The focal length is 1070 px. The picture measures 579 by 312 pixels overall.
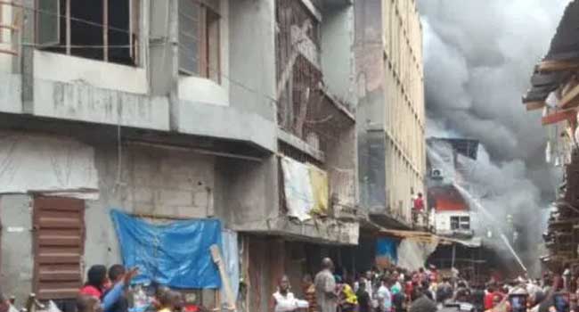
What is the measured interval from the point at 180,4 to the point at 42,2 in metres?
3.08

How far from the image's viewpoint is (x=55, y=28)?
15.0m

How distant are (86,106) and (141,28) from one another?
7.19 feet

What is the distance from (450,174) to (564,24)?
166 feet

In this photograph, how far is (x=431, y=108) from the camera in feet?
188

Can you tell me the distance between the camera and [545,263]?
103ft

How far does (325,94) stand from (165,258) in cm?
1059

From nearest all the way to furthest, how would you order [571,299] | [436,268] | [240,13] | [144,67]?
[571,299]
[144,67]
[240,13]
[436,268]

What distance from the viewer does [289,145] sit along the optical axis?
22.2 meters

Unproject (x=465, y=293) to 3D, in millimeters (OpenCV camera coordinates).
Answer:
(3420, 2675, 20844)

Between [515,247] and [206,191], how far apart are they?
38876 mm

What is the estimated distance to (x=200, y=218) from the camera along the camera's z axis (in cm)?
1756

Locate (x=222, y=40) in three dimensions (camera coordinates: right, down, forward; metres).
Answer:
(-1.20, -2.06, 19.11)

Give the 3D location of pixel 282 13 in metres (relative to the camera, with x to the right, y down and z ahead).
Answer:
(-0.14, -2.99, 22.53)

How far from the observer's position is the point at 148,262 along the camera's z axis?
53.1 ft

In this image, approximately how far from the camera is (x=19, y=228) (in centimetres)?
1402

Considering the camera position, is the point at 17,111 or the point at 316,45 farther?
the point at 316,45

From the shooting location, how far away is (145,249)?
637 inches

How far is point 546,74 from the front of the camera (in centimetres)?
1183

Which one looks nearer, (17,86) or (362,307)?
(17,86)

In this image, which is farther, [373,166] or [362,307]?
[373,166]

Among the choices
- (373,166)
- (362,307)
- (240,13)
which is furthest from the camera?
(373,166)

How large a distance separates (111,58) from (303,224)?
660 centimetres
